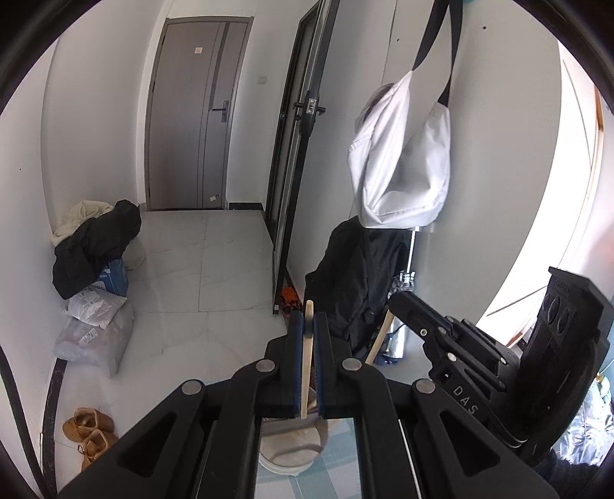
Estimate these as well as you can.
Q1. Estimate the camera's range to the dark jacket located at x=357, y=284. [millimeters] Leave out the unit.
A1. 459

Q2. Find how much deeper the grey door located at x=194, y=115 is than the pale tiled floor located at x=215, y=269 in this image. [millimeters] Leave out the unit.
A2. 227

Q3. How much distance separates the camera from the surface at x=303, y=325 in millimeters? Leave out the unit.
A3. 110

